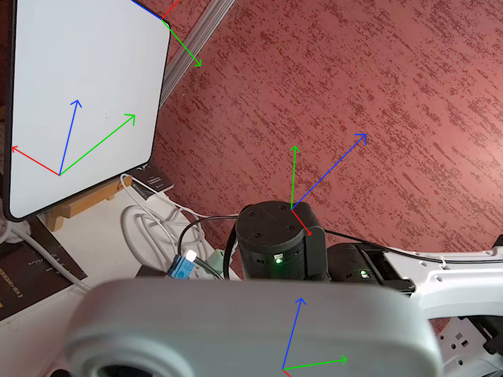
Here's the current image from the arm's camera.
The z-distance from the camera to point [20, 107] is 34 cm.
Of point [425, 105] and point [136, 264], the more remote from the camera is point [425, 105].
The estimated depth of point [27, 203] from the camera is 39 cm.
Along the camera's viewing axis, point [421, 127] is 69 cm out.
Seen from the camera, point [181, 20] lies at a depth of 74 cm.
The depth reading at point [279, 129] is 78 cm.
